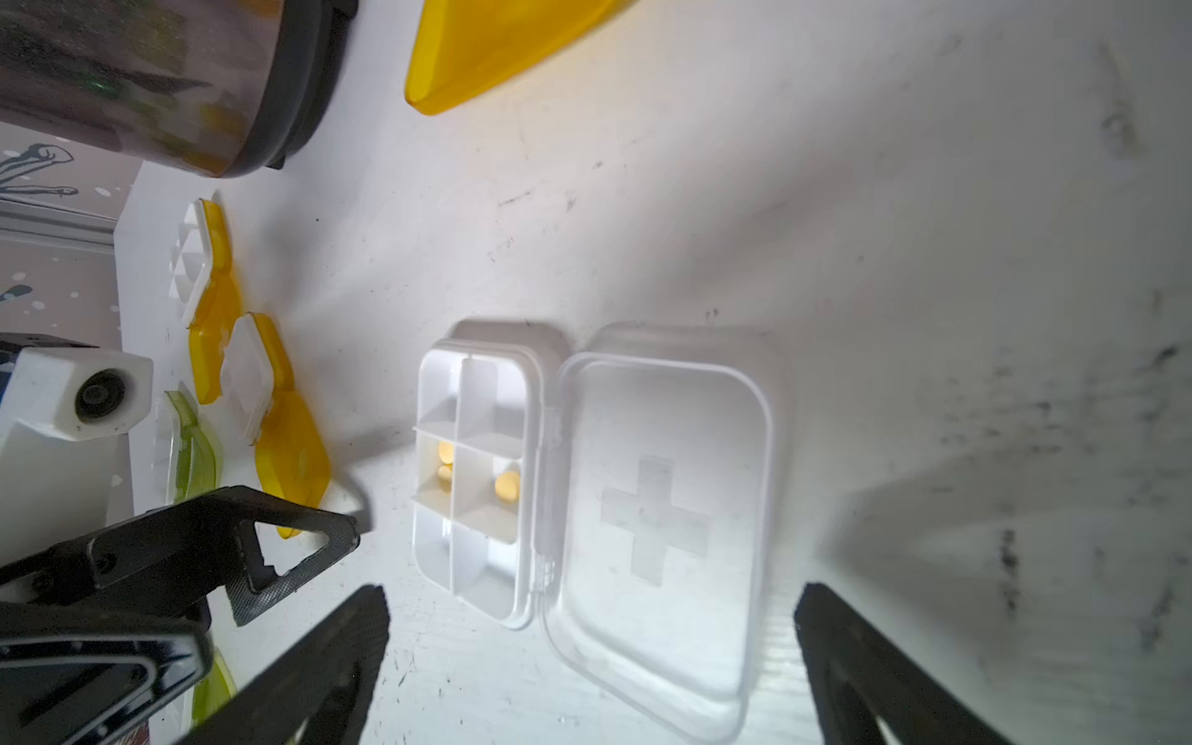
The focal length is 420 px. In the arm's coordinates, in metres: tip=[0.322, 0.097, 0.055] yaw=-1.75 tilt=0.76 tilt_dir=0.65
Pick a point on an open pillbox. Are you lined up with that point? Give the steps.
Open pillbox: at (478, 478)
Where the gripper would land, going straight down: (675, 545)
Error right in the picture ≈ -0.083 m
Error up in the picture ≈ 0.009 m
Picture right, in the arm's axes = (cos(yaw), sin(yaw)) = (cos(-1.75), sin(-1.75)) = (-0.178, -0.984)
Picture up, in the arm's axes = (-sin(yaw), cos(yaw)) = (0.984, -0.178)
Move = error right × picture right + error up × picture up = -0.083 × (-0.178, -0.984) + 0.009 × (0.984, -0.178) = (0.024, 0.080) m
Goal = tip + move = (0.322, 0.097) + (0.024, 0.080) = (0.346, 0.177) m
Length of the move = √(0.024² + 0.080²) = 0.084 m
Lined up (within 0.02 m)? 0.084 ≥ 0.02, so no
